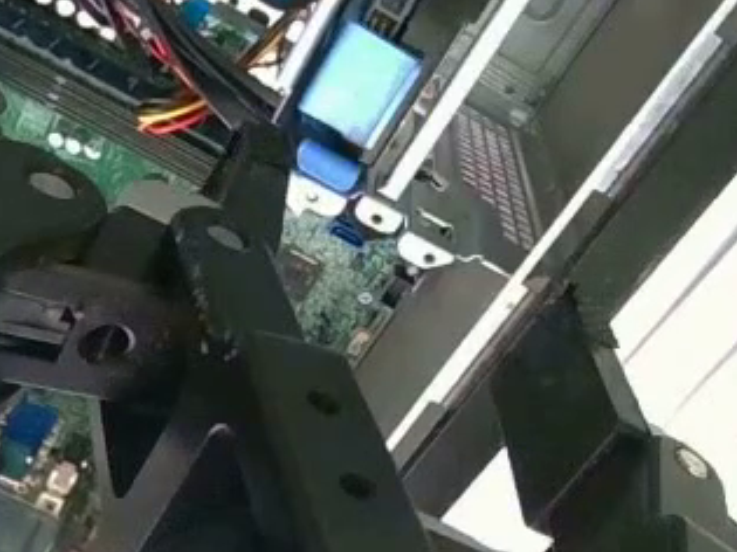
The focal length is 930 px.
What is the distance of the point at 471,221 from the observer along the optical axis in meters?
0.28

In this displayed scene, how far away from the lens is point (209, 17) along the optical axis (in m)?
0.36

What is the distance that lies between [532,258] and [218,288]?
0.15 meters

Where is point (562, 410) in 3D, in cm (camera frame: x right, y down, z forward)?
(2.8, 1.9, 13.4)

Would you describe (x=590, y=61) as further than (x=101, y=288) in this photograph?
Yes

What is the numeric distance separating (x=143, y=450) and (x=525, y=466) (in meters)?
0.06

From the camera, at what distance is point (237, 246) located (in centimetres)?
11.0

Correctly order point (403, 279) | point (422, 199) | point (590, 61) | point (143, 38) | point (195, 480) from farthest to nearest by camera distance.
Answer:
1. point (403, 279)
2. point (590, 61)
3. point (143, 38)
4. point (422, 199)
5. point (195, 480)

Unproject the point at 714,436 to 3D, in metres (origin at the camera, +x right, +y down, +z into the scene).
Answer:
(0.177, 0.082, 0.473)

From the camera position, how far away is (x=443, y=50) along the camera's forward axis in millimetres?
232

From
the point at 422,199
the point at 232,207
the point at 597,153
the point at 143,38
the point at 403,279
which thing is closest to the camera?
the point at 232,207

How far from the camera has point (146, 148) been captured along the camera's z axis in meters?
0.39

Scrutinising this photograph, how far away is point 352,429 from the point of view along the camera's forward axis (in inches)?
3.29

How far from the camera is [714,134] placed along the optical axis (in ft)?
0.71

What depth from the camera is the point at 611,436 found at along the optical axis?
12.2cm

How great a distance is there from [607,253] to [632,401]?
0.357 feet

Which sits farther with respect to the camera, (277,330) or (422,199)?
(422,199)

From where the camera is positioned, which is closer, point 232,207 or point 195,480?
point 195,480

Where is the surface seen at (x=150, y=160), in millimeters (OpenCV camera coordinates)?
(-91, -48, 391)

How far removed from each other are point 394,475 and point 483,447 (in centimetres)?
18.8

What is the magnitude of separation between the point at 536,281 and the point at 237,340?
16.3 centimetres

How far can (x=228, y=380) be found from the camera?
0.09m

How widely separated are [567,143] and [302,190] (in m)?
0.12
